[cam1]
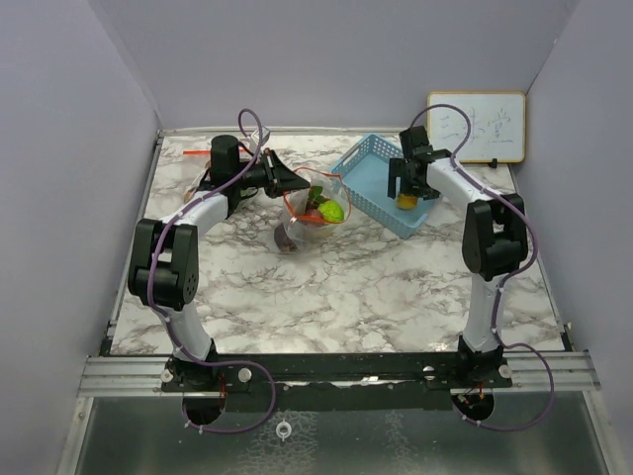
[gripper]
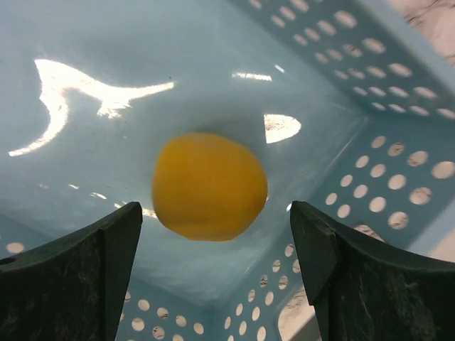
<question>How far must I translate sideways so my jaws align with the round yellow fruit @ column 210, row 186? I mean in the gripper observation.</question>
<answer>0.003m left</answer>
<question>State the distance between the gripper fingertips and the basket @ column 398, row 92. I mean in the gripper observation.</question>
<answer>About 0.103m</answer>
